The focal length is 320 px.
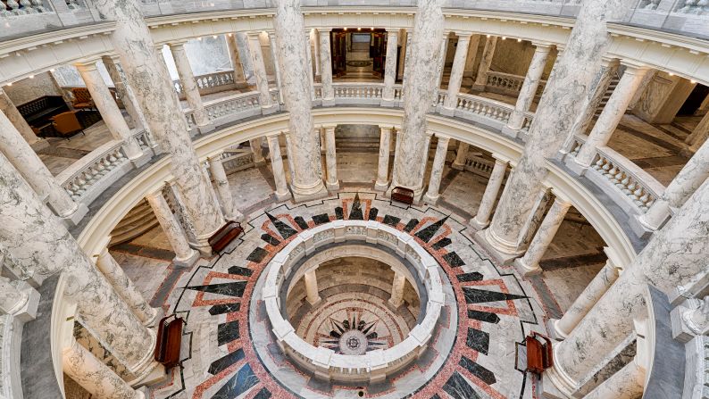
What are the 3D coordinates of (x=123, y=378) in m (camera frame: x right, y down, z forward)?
(-6.63, 5.13, 9.13)

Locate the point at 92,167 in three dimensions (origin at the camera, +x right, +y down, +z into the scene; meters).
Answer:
(-7.57, -0.93, 9.19)

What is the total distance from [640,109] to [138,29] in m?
19.4

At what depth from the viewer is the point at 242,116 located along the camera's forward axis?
45.0 ft

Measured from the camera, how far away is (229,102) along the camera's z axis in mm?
13422

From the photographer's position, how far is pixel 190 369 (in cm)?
988

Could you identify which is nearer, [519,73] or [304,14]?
[304,14]

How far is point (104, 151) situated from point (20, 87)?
9.95m

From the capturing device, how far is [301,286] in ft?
51.9

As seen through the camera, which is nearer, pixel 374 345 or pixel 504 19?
pixel 504 19

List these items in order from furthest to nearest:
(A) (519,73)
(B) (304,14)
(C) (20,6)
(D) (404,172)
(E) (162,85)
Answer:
(A) (519,73) > (D) (404,172) > (B) (304,14) > (E) (162,85) > (C) (20,6)

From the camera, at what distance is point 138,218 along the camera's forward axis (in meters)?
15.1

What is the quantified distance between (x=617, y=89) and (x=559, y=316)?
777cm

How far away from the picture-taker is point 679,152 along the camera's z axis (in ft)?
37.6

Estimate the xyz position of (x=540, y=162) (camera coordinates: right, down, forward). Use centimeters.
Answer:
(630, -124, 1077)

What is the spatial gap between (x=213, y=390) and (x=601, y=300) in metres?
10.8

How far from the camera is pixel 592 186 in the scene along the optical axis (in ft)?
30.9

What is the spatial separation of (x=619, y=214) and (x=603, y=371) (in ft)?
13.4

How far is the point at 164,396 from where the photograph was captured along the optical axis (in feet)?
30.7

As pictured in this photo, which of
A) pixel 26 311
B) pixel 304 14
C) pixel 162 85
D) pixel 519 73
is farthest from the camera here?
pixel 519 73

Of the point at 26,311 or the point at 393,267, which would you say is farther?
the point at 393,267

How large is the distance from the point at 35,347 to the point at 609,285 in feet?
43.9

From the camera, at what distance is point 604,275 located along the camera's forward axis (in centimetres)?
905
